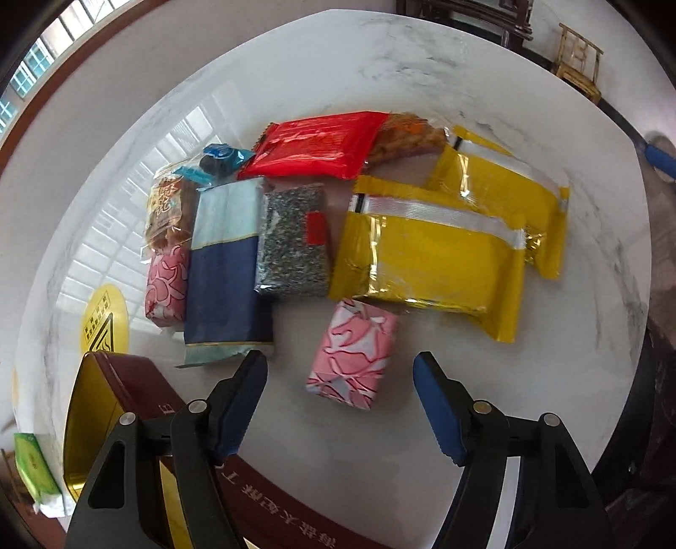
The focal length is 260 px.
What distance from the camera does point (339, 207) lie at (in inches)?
6.22

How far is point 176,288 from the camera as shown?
0.133 metres

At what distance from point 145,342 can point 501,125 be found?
1.140 ft

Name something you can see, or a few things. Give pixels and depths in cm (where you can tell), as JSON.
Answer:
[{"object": "navy packet", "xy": [224, 287], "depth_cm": 13.3}, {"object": "table", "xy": [486, 84]}, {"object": "open tin", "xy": [95, 422]}, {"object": "speckled packet", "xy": [293, 245], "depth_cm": 12.4}, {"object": "pink packet", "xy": [352, 352], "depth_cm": 10.8}, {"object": "red bag", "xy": [317, 145], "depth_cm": 14.0}]

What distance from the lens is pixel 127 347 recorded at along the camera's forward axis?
0.150 m

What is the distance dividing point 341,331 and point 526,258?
11.9 centimetres

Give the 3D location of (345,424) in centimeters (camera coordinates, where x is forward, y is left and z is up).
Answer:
(12.1, -0.4, -7.2)

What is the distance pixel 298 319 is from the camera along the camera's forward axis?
0.140m

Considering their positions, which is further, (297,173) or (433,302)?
(297,173)

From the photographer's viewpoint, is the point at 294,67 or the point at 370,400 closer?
the point at 370,400

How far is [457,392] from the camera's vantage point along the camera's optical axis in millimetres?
79

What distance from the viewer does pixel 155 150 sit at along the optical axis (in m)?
0.219

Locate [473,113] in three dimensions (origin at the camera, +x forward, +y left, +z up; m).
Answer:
(0.176, -0.124, 0.158)

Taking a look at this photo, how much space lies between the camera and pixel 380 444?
0.379ft

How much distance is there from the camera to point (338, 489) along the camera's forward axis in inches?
4.31

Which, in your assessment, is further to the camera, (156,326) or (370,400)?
(156,326)

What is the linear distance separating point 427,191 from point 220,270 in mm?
123

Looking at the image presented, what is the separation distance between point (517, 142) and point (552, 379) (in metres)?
0.192
